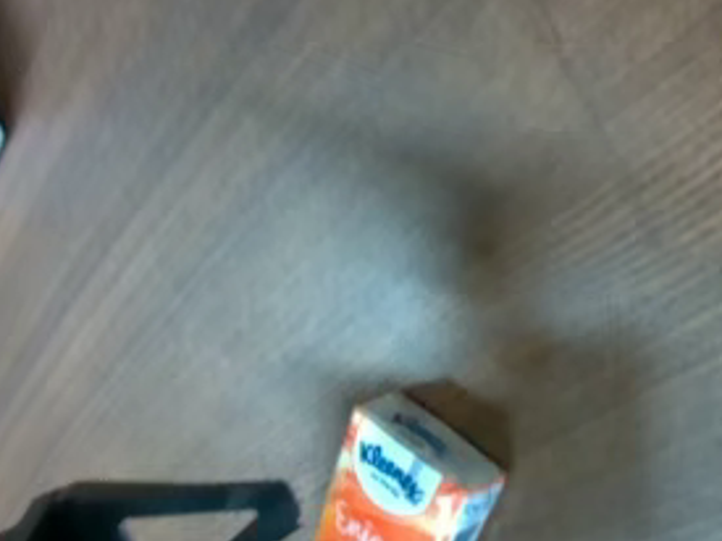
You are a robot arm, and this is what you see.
(1) What depth would a depth sensor at the camera report for pixel [30, 389] (inches)?
Solution: 20.1
(2) depth from camera for pixel [342, 95]
Report lengths in inches.
Solution: 12.0
(3) How much distance lies between pixel [342, 95] and pixel [300, 6], point to point (inches)?
Solution: 1.3
